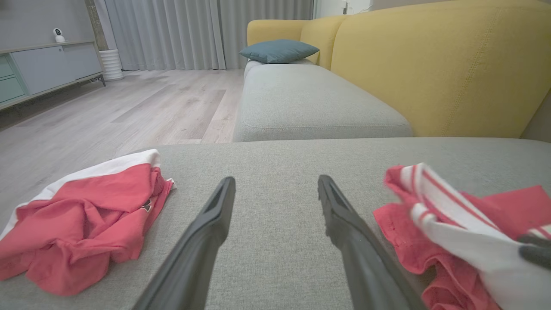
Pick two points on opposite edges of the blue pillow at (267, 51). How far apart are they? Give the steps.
Physical size ≈ 63.2 cm
Opposite edges: (240, 51), (317, 51)
Size in the image = 317 − 240 = 77 px
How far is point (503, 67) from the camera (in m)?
0.50
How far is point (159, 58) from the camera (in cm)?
333.8
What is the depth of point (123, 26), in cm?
305.7
